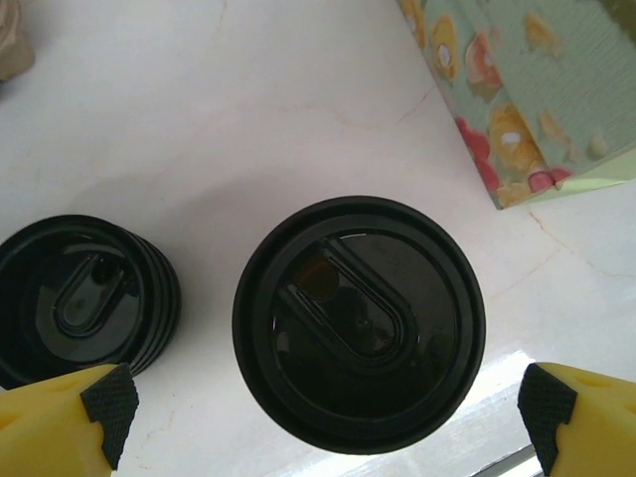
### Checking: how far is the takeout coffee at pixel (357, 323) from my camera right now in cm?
12.8

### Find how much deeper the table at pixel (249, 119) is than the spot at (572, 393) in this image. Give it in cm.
18.8

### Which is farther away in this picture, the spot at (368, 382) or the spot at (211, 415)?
spot at (211, 415)

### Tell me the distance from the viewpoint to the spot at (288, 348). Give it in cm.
12.9

